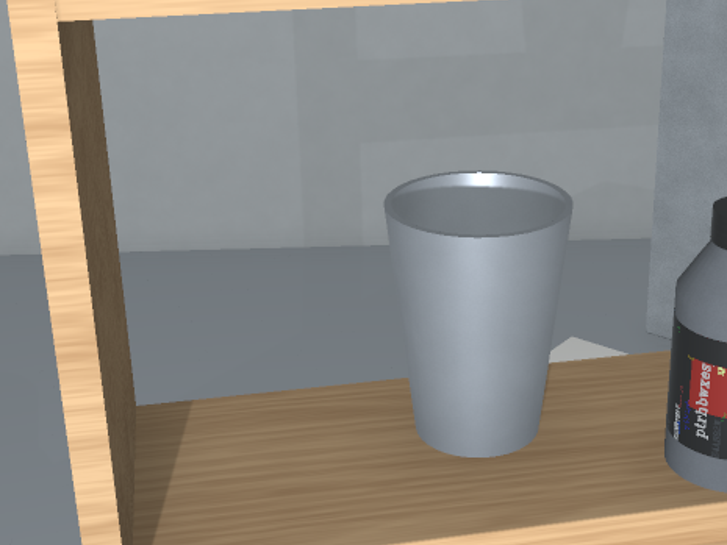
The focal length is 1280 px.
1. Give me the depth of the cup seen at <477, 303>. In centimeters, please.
49.6
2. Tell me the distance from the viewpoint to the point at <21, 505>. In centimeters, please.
240.1
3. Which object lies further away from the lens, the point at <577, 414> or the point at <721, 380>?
point at <577, 414>
